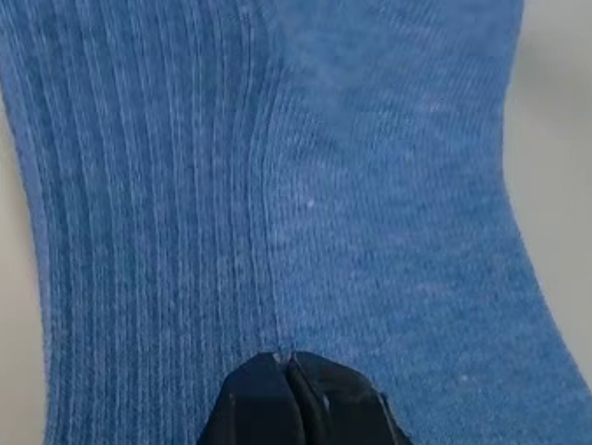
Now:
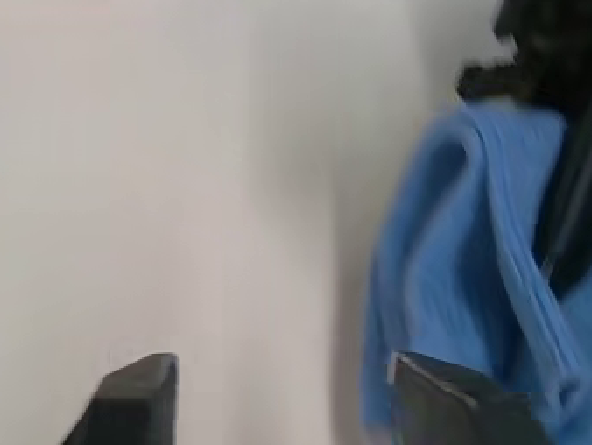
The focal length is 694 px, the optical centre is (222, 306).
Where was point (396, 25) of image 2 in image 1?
out of view
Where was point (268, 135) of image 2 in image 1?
hidden
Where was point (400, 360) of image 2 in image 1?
on the gripper
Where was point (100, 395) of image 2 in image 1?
on the gripper
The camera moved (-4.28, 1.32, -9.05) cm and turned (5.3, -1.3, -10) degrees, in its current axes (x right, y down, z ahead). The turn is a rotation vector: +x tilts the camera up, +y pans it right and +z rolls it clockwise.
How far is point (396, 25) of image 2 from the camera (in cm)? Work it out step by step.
In image 1: out of view, so can't triangulate
Estimated depth ≈ 29.6 cm
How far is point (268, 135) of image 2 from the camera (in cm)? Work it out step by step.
In image 1: hidden, so can't triangulate
Estimated depth ≈ 25.1 cm
